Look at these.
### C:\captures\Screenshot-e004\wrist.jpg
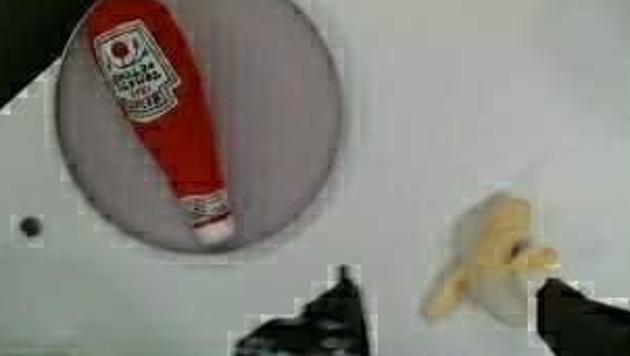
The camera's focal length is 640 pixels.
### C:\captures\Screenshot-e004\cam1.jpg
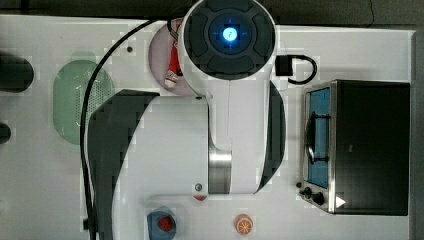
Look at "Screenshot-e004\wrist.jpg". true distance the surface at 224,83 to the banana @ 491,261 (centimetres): 27.7
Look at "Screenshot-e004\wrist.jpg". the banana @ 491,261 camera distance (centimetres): 55.9
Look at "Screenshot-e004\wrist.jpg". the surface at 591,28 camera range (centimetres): 57.6
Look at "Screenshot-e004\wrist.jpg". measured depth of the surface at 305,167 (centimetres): 55.6
